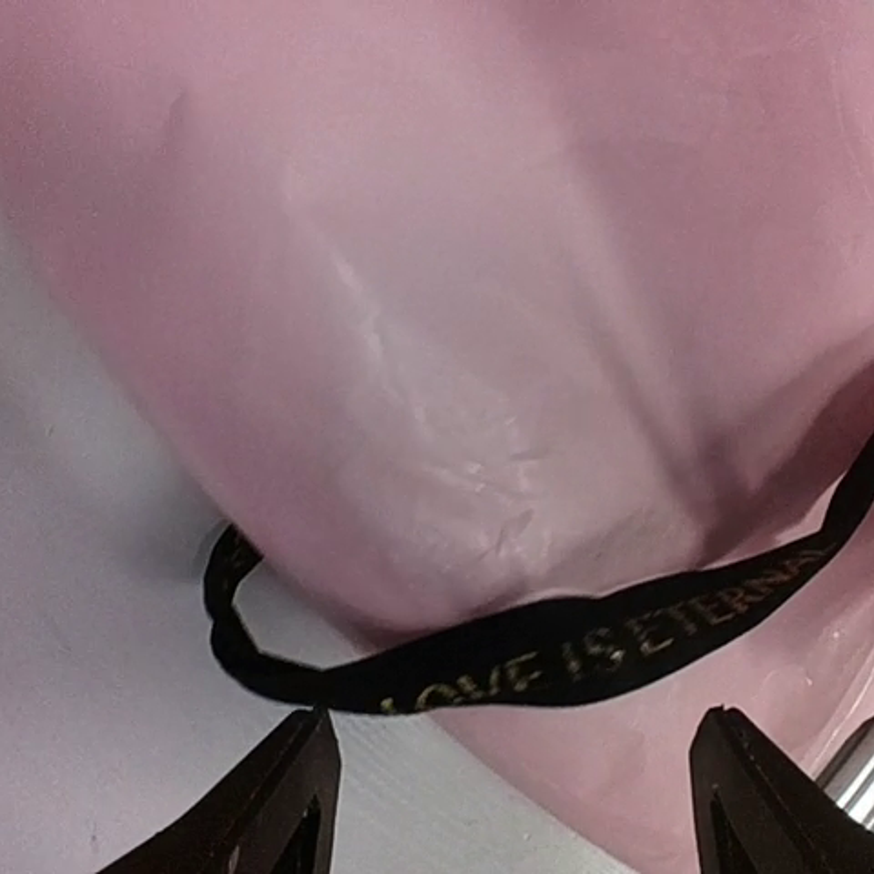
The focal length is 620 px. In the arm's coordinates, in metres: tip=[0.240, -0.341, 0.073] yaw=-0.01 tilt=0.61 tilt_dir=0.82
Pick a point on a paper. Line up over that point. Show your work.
Paper: pixel (558, 274)
Going straight down, the gripper lands at: (481, 694)
Offset right in the picture ~ 0.019 m
Offset up in the picture ~ 0.082 m
Picture right, in the arm's axes = (cos(yaw), sin(yaw)) = (cos(-0.01), sin(-0.01)) = (1.000, -0.010)
Picture up, in the arm's axes = (-sin(yaw), cos(yaw)) = (0.010, 1.000)
Move = offset right * picture right + offset up * picture up = 0.019 * (1.000, -0.010) + 0.082 * (0.010, 1.000) = (0.020, 0.082) m
Target = tip + move = (0.240, -0.341) + (0.020, 0.082) = (0.260, -0.259) m
Distance to move = sqrt(0.020**2 + 0.082**2) = 0.084 m
Lined up before the move (within 0.02 m)? 0.084 >= 0.02, so no
